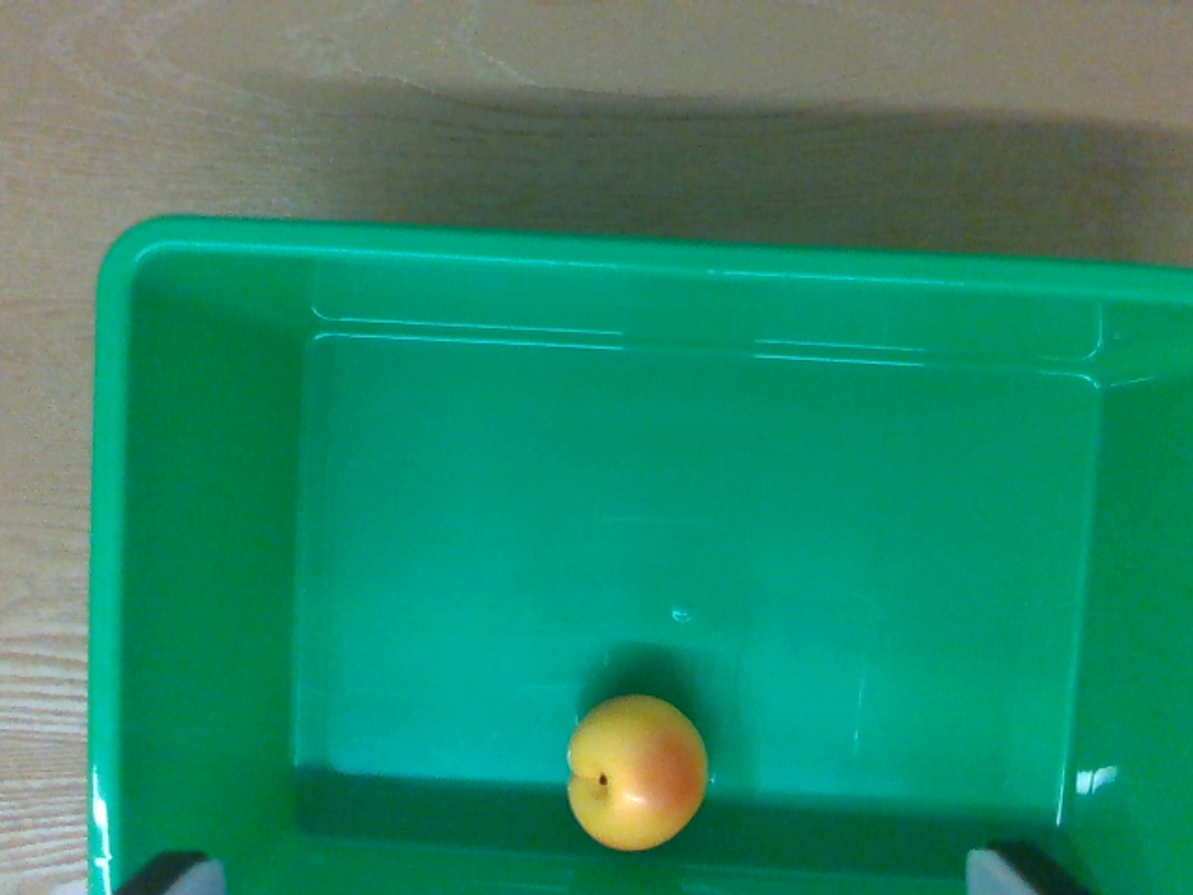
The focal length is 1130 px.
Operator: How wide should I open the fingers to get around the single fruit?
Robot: 5.7 centimeters
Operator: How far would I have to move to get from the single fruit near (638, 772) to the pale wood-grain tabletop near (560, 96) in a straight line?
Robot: 28.5 centimeters
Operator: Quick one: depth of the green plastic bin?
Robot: 42.9 centimeters
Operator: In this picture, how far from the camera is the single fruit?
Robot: 46.0 centimeters
